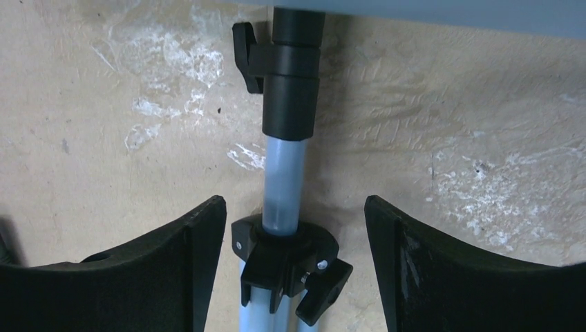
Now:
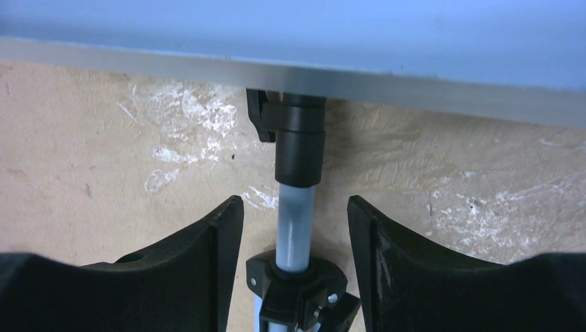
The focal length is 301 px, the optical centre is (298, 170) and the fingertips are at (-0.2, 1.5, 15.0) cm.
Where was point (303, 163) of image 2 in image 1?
[293, 113]
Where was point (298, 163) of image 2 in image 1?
[288, 113]
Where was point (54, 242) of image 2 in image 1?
[33, 201]
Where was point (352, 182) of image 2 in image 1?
[348, 141]
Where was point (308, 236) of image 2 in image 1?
[298, 198]
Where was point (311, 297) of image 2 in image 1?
[298, 261]
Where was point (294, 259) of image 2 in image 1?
[281, 222]
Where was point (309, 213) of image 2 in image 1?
[300, 174]
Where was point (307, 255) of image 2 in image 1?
[296, 219]
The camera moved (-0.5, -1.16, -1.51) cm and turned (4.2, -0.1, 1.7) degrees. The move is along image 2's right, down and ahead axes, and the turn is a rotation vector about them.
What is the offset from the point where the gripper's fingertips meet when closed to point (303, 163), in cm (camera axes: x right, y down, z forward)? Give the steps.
In image 1: (293, 113)
Lens distortion: small
Corrected for the turn = (293, 113) rotated by (-4.2, 0.1, -1.7) degrees = (292, 136)
Parallax in y = 136 - 163 = -27 px
Pixels from centre = 136 - 170 = -34 px
Depth = (focal length * move down - pixels from centre * move ahead) / parallax = (301 * (-1.16) - (-34) * (-1.51)) / (-27) = (-349.16 - 51.34) / (-27) = -400.5 / (-27) = 14.8 cm
Right of the camera = (x - centre x) * depth / focal length = (303 - 298) * 14.8 / 301 = 0.2 cm
Down from the camera = (y - centre y) * depth / focal length = (163 - 170) * 14.8 / 301 = -0.3 cm
From the fingertips = (right, down, depth) - fingertips = (0.2, -0.3, 14.8) - (-0.2, 1.5, 15.0) = (0.4, -1.8, -0.2) cm
Between the fingers? maybe
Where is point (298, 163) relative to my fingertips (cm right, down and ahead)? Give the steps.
In image 1: (288, 113)
Lens distortion: small
Corrected for the turn = (288, 113) rotated by (-4.2, 0.1, -1.7) degrees = (287, 136)
Parallax in y = 136 - 163 = -27 px
Pixels from centre = 136 - 170 = -34 px
Depth = (focal length * move down - pixels from centre * move ahead) / parallax = (301 * (-1.16) - (-34) * (-1.51)) / (-27) = (-349.16 - 51.34) / (-27) = -400.5 / (-27) = 14.8 cm
Right of the camera = (x - centre x) * depth / focal length = (298 - 298) * 14.8 / 301 = 0.0 cm
Down from the camera = (y - centre y) * depth / focal length = (163 - 170) * 14.8 / 301 = -0.3 cm
From the fingertips = (right, down, depth) - fingertips = (0.0, -0.3, 14.8) - (-0.2, 1.5, 15.0) = (0.2, -1.8, -0.2) cm
Between the fingers? maybe
